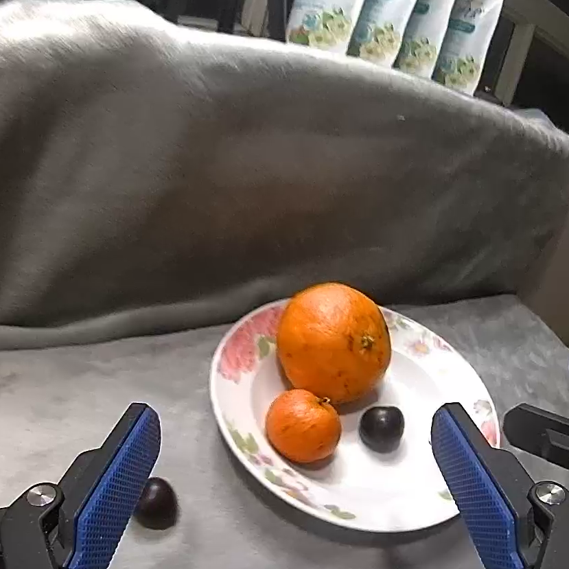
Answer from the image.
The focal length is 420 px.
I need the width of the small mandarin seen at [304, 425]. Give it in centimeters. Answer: 4.1 centimeters.
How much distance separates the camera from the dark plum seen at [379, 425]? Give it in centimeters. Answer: 23.5 centimeters.
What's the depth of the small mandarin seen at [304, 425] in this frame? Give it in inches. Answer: 8.1 inches.
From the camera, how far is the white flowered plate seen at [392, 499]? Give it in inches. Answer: 8.0 inches.
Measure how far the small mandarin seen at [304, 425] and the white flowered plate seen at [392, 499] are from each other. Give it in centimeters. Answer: 6.4 centimeters.
